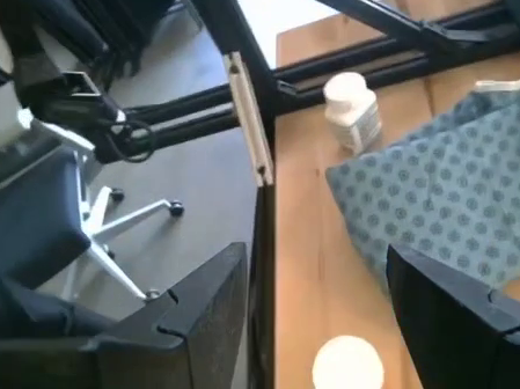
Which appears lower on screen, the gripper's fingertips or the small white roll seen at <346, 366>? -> the small white roll seen at <346, 366>
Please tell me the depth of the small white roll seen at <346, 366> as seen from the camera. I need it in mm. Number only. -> 246
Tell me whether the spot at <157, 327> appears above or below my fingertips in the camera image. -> below
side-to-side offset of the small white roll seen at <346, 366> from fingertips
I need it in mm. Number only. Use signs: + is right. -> +29
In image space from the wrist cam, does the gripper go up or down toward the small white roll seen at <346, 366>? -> down
